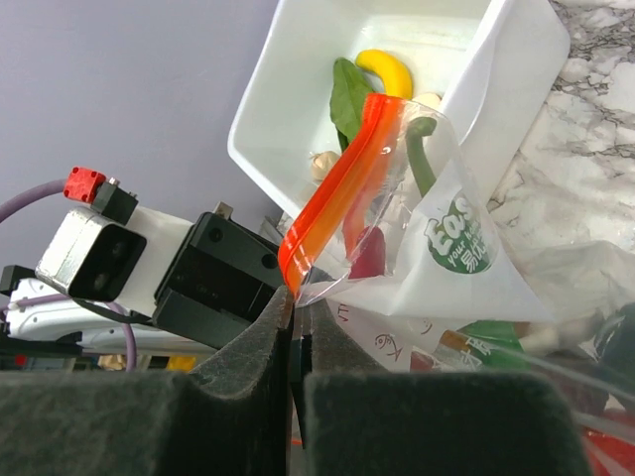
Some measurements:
How far back from the lens is the surface at (217, 366)?
=> Approx. 3.1 inches
Which is farther from the spot the photo was taken from, the surface at (585, 228) or the surface at (237, 324)?
=> The surface at (585, 228)
How much depth separates the surface at (439, 138) from the surface at (581, 27)?
=> Approx. 10.1 inches
Depth estimate for the surface at (589, 369), please.
=> Approx. 12.3 inches
What's the camera depth reading for the surface at (470, 138)?
=> Approx. 14.7 inches
